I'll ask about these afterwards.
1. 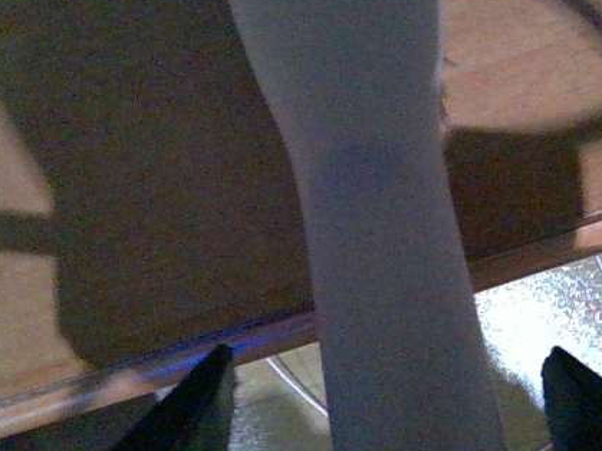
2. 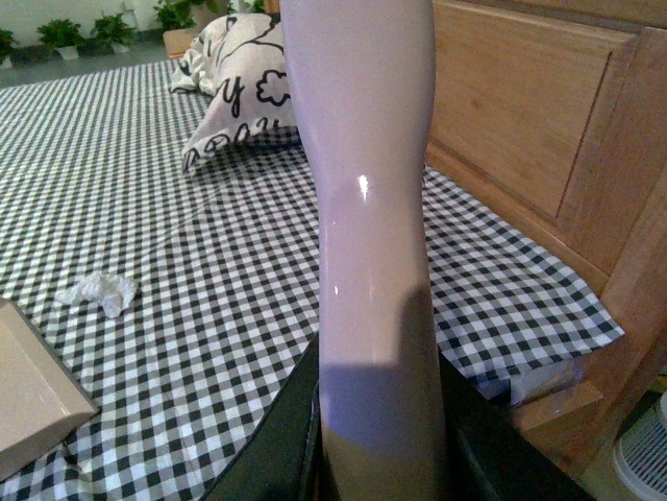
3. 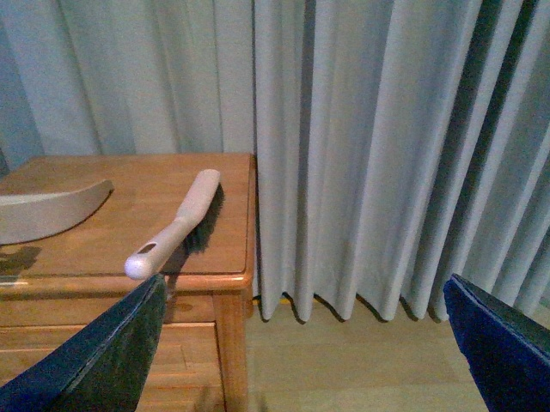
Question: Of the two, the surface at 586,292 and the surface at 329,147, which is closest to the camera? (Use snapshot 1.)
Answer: surface at 329,147

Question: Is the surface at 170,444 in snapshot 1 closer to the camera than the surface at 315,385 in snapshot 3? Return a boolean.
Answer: True

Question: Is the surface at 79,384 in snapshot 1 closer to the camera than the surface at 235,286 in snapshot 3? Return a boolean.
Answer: True

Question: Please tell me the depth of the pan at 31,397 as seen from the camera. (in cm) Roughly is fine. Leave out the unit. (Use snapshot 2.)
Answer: 38

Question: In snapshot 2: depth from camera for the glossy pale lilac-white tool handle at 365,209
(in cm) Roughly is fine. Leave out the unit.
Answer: 9

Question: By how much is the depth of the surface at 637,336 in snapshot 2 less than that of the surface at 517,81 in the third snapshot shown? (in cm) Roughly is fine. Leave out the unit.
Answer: 25

